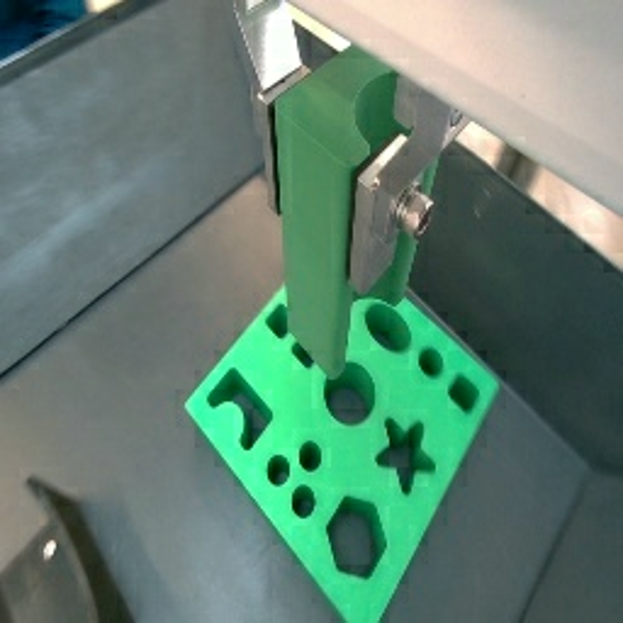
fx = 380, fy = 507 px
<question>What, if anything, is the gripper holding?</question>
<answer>It is holding a long green piece with a curved notch along one side.</answer>
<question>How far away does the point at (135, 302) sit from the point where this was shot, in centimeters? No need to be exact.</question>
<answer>48 cm</answer>
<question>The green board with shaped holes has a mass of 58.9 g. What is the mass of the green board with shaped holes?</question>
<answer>58.9 g</answer>
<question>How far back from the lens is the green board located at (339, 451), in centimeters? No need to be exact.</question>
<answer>36 cm</answer>
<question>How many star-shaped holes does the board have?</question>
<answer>One</answer>
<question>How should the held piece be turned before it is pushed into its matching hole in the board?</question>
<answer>Line its outline up with the hole</answer>
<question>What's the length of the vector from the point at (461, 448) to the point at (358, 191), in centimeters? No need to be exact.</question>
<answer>31 cm</answer>
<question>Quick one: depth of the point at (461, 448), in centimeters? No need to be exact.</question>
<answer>36 cm</answer>
